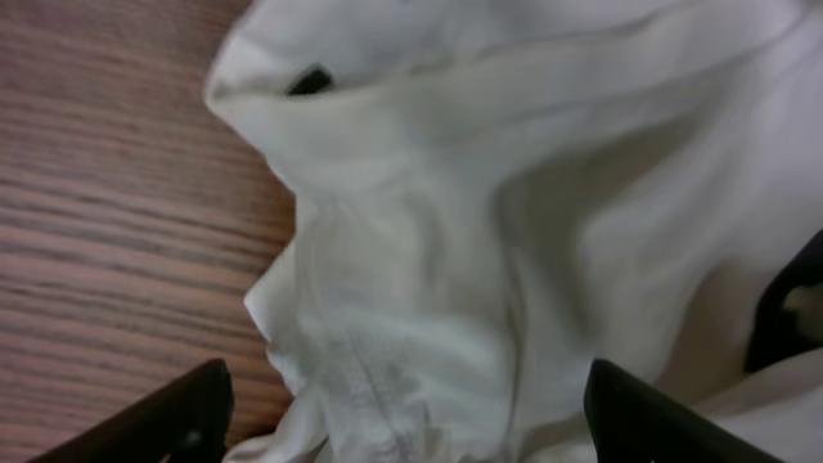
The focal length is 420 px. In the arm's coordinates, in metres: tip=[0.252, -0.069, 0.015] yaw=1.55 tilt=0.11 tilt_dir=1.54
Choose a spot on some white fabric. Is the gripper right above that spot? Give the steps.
White fabric: pixel (549, 165)
Going straight down, the gripper lands at: (402, 333)
Gap right in the picture ≈ 0.037 m
Gap up in the picture ≈ 0.042 m
Picture right, in the arm's axes = (cos(yaw), sin(yaw)) = (cos(1.55), sin(1.55)) = (0.021, 1.000)
Picture up, in the arm's axes = (-sin(yaw), cos(yaw)) = (-1.000, 0.021)
Move = gap right · picture right + gap up · picture up = 0.037 · (0.021, 1.000) + 0.042 · (-1.000, 0.021) = (-0.041, 0.038) m
New position = tip + move = (0.252, -0.069) + (-0.041, 0.038) = (0.211, -0.031) m
Length of the move = √((-0.041)² + 0.038²) = 0.056 m
Lined up (within 0.02 m)? 0.056 ≥ 0.02, so no
